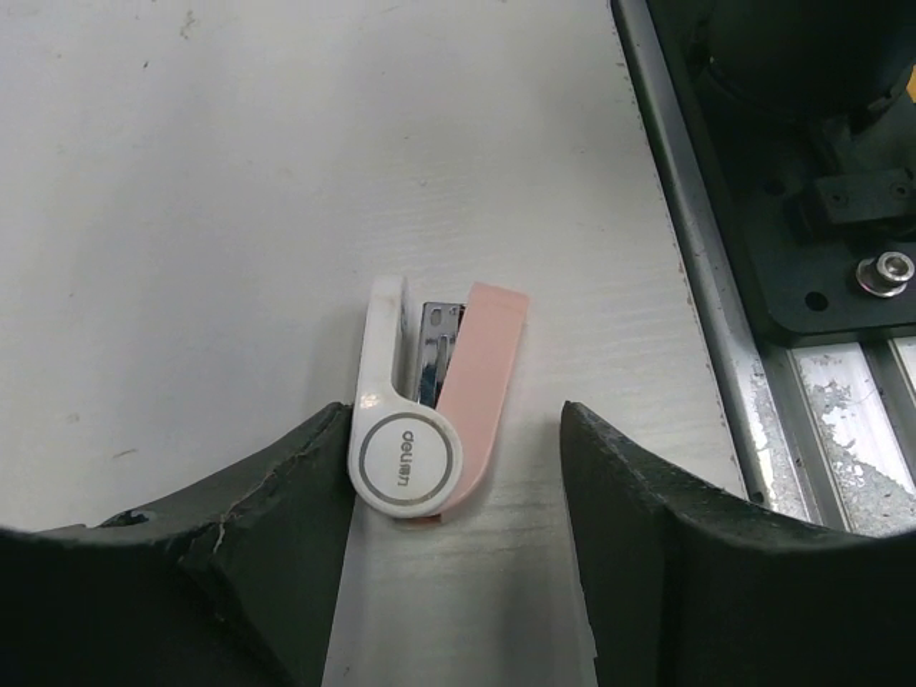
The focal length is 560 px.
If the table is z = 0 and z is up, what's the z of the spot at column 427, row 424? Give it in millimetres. 27mm
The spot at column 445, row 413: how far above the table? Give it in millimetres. 25mm
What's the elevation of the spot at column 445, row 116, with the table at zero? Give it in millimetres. 0mm
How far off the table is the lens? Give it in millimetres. 151mm
